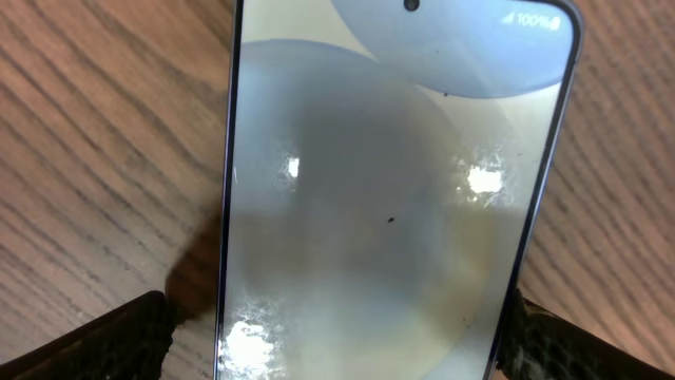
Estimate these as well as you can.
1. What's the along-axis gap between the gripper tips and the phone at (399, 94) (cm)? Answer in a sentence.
The approach depth from the fingertips to the phone is about 1.1 centimeters.
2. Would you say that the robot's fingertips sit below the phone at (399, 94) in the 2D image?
Yes.
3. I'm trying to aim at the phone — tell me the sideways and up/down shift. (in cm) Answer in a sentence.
Aligning the claw with the phone in the end effector's frame takes 1.5 centimeters to the right and 5.7 centimeters up.
